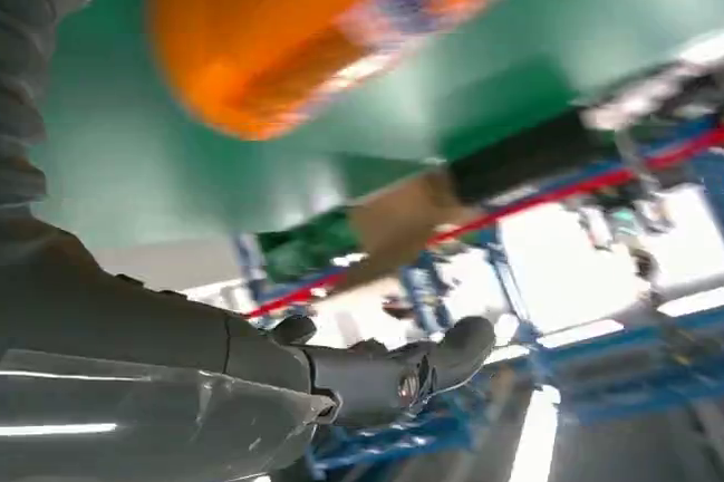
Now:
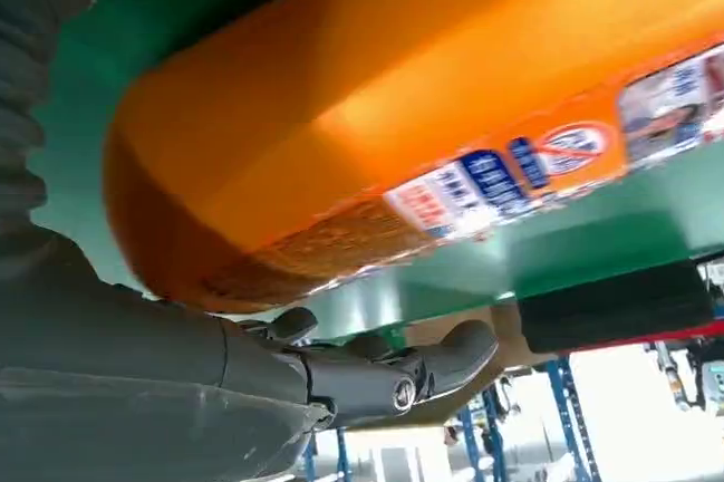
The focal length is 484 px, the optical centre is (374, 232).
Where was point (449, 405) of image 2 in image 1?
[400, 261]
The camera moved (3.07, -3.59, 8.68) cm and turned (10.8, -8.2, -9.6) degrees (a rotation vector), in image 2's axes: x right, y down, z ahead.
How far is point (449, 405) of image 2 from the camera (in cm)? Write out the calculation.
In image 1: (400, 261)
Lens distortion: small
With the camera's turn undone = (400, 261) rotated by (-10.8, 8.2, 9.6) degrees = (459, 366)
Disparity in y = 366 - 405 = -39 px
Pixels from centre = 366 - 232 = 134 px
Depth = (focal length · move down - pixels from centre · move ahead) / disparity = (484 · (-3.59) - 134 · 8.68) / (-39) = (-1737.56 - 1163.12) / (-39) = -2900.68 / (-39) = 74.4 cm
